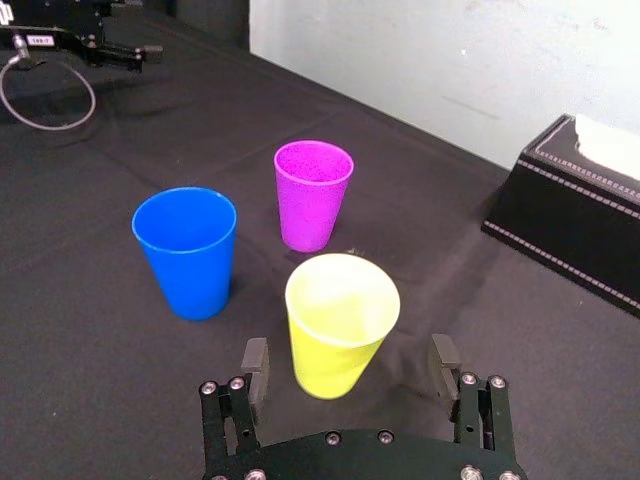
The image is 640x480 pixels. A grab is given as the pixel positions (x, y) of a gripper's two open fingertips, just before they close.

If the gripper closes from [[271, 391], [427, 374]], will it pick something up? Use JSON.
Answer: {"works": false, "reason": "slips"}

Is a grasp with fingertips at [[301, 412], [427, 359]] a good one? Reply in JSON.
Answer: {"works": false, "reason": "slips"}

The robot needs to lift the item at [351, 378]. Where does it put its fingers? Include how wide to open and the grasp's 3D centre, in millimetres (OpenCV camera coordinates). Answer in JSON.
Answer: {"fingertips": [[267, 307], [405, 344]], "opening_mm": 84, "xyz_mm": [7, 47, 234]}

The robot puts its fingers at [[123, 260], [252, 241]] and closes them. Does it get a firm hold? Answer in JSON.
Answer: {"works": true}

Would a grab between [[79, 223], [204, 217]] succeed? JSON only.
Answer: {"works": false, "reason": "finger_hits_object"}

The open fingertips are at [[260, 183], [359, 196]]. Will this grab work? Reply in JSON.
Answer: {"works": true}

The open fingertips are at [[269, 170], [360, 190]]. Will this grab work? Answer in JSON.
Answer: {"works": true}

